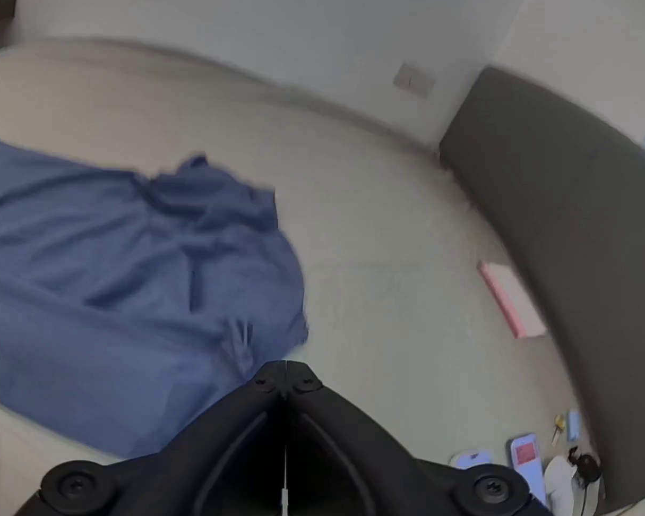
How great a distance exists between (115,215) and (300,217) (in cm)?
29.8

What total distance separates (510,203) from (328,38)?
907 mm

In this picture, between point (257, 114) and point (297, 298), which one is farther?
point (257, 114)

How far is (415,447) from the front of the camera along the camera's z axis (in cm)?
31.1

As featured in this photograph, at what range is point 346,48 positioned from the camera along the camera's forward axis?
1.017 m

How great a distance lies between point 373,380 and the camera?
0.355 metres

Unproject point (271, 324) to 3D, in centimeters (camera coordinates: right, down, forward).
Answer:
(-5.8, 7.7, 33.8)

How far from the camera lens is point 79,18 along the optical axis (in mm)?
723

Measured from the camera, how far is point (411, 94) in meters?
1.161

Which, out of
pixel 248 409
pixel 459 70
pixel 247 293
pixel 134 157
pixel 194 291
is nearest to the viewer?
pixel 248 409

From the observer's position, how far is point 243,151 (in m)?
0.597

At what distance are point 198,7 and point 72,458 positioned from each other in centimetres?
136.8

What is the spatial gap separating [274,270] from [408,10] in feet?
3.925

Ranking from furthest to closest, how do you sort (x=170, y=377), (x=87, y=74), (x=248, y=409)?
(x=87, y=74) → (x=170, y=377) → (x=248, y=409)

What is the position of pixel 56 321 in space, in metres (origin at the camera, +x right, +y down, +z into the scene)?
(-0.263, 0.071, 0.217)

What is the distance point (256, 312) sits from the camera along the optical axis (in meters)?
0.339

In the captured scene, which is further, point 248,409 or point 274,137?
point 274,137

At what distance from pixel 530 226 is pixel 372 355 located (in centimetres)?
69.8

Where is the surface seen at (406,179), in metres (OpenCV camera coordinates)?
(0.258, -0.234, 0.870)

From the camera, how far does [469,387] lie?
1.339ft

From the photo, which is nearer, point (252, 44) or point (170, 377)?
point (170, 377)

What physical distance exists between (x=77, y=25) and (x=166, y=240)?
1.394 meters

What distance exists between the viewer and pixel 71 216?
11.80 inches
